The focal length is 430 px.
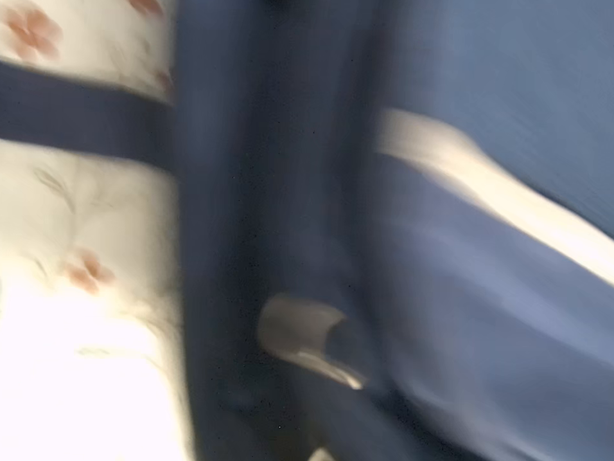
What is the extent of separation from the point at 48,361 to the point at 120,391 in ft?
0.089

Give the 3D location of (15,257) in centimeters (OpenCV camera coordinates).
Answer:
(-10.2, 0.9, 15.2)

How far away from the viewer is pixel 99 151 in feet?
0.532

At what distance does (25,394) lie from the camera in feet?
0.495

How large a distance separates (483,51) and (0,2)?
158 mm

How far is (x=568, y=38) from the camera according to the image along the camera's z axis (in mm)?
94

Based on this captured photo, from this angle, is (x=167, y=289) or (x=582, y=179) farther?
(x=167, y=289)

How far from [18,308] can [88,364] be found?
1.17 inches

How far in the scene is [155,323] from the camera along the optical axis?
168 mm

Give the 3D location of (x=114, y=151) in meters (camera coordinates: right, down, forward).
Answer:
(-0.071, -0.027, 0.164)

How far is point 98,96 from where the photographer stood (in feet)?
0.533

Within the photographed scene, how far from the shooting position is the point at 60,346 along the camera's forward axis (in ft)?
0.510

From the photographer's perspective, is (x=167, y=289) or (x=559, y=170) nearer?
(x=559, y=170)

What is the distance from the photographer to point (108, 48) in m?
0.164

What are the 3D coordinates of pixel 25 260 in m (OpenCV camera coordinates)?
(-0.099, 0.010, 0.153)

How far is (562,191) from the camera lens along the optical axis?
0.291 feet

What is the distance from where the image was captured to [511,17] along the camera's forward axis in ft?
0.290

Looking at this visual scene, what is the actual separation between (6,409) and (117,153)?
0.094 m

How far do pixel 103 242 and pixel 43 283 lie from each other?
2.4cm
